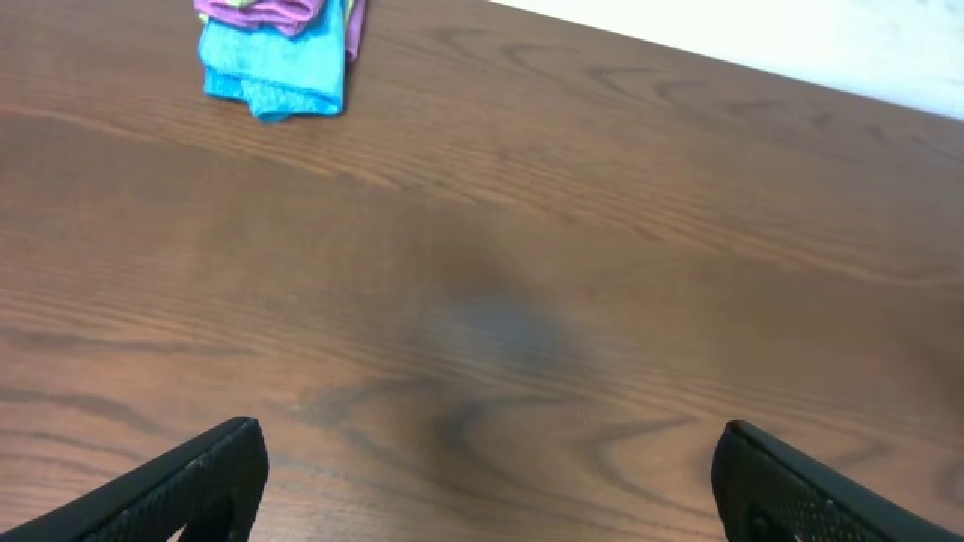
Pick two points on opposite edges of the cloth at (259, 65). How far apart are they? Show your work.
True span ≈ 12.9 cm
Edge pixels: (207, 71), (345, 56)
Apparent span = √((345 − 207)² + (71 − 56)²) = 139 px
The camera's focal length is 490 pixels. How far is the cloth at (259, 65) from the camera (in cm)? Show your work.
Distance from the camera = focal length × true span / apparent span = 490 × 12.9 / 139 = 45.5 cm
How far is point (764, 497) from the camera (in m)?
0.079
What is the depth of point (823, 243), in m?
0.551
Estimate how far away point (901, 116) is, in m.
0.718
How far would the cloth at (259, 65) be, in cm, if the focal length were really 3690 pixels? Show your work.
Distance from the camera = focal length × true span / apparent span = 3690 × 12.9 / 139 = 342.5 cm
